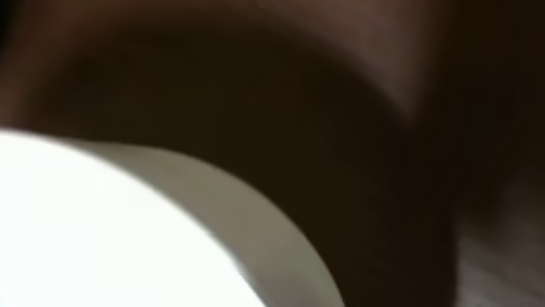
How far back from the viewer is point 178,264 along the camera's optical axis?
0.522 feet

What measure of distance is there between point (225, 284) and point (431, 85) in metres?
0.067

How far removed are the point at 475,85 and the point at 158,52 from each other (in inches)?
2.81

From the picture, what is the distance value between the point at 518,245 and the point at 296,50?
63 mm

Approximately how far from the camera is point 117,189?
159 mm

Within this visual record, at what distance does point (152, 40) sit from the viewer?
0.506 feet

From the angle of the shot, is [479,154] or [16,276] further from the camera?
[16,276]

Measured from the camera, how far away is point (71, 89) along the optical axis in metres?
0.165

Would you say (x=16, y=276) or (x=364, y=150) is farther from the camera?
(x=16, y=276)

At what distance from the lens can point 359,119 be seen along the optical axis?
0.137 m

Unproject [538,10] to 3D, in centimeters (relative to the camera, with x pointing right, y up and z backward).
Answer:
(5.1, 2.8, -11.9)

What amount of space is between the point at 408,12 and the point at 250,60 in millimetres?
36

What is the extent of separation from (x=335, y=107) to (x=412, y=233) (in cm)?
3.2

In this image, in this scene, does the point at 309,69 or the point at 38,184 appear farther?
the point at 38,184

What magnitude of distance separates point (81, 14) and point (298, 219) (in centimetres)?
6.7

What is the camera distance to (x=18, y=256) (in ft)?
0.568

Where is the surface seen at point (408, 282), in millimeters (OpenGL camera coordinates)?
(30, -29, -139)

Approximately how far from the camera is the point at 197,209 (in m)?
0.109

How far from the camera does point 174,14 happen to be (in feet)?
0.495

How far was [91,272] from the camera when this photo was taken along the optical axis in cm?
16.9

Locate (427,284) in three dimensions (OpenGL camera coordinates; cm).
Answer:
(3.4, -2.9, -13.7)
